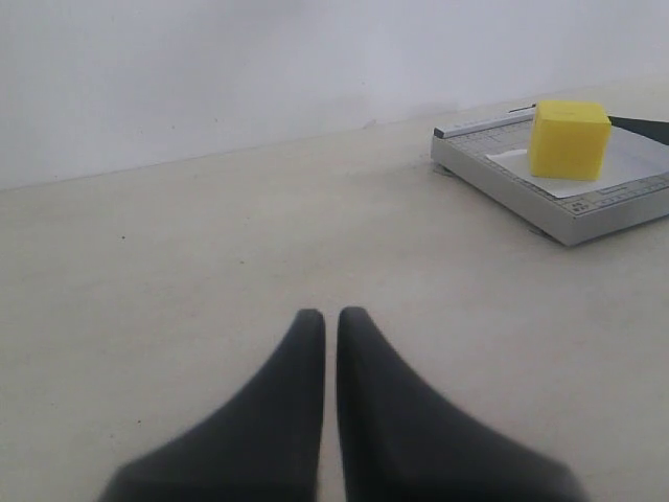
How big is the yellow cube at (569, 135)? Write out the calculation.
True size ≈ 7.9 cm
Edges: (566, 177), (572, 101)
Apparent size = √((572 − 566)² + (177 − 101)²) = 76 px
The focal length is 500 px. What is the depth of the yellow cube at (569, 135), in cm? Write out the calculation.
Distance from the camera = focal length × true size / apparent size = 500 × 7.9 / 76 = 52.0 cm
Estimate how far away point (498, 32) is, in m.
0.747
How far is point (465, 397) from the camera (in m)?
0.329
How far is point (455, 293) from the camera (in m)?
0.418
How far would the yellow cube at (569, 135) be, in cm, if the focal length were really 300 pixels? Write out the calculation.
Distance from the camera = focal length × true size / apparent size = 300 × 7.9 / 76 = 31.2 cm
